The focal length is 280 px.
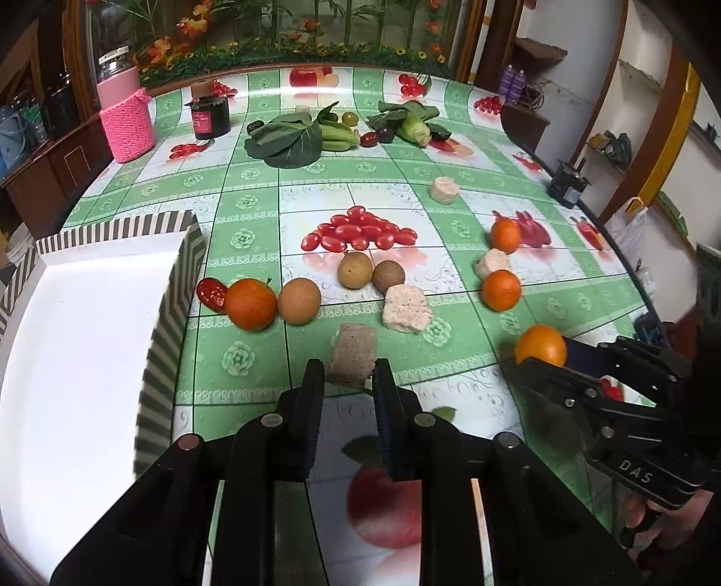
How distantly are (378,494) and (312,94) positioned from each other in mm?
560

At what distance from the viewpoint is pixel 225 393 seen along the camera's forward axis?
0.457 feet

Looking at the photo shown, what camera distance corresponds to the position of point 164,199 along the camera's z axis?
233 mm

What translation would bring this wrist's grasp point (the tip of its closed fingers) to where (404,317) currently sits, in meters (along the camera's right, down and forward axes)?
(0.035, -0.022, 0.034)

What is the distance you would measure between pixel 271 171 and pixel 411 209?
0.15 meters

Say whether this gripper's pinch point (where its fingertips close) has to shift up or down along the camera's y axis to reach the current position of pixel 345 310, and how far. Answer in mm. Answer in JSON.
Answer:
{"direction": "up", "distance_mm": 25}

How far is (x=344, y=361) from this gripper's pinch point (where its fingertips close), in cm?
2.0

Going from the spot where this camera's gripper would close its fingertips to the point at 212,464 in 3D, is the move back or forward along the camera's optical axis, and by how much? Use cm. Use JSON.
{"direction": "back", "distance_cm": 6.6}

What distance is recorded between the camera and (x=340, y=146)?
11.80 inches

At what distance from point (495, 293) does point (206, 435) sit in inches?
8.09

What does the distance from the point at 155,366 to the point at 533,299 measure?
0.28 metres

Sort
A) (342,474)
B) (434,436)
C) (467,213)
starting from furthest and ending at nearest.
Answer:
(467,213) → (342,474) → (434,436)

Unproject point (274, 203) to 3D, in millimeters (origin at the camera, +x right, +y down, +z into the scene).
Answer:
(-66, -84, 236)

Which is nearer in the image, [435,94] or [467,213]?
[467,213]

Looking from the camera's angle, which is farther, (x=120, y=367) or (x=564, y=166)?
(x=564, y=166)

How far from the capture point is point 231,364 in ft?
0.49

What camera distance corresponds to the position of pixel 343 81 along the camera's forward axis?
1.333 ft

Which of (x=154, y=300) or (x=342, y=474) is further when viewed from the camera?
(x=154, y=300)

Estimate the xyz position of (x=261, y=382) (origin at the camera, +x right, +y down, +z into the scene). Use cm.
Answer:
(-4.8, 4.9, 14.6)

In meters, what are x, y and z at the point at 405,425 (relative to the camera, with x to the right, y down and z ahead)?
(0.018, 0.040, 0.077)

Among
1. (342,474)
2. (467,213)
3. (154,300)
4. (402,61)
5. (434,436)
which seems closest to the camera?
(434,436)

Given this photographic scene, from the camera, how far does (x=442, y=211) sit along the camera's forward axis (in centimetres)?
25.6

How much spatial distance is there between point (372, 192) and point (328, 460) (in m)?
0.23

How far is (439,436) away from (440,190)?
0.791 feet

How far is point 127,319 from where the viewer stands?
0.498ft

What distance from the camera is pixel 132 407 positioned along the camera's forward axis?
120 mm

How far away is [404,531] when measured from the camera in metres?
0.10
